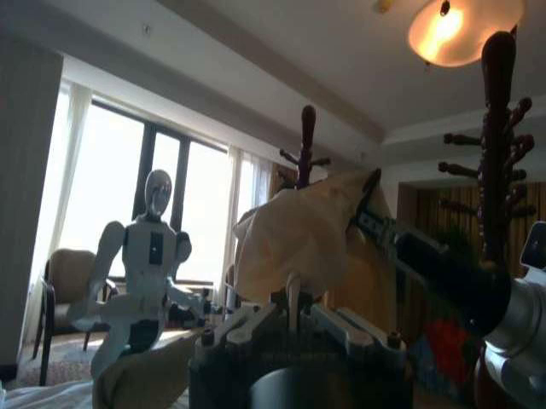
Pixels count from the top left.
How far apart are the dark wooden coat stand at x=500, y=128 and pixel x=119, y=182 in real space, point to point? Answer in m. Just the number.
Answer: 4.39
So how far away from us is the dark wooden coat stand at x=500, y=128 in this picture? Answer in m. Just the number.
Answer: 0.89
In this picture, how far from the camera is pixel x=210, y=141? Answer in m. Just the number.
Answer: 5.02
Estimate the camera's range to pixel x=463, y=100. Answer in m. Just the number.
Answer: 3.21
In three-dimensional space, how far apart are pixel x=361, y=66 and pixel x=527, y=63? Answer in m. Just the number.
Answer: 1.45
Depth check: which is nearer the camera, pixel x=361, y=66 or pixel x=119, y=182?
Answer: pixel x=361, y=66
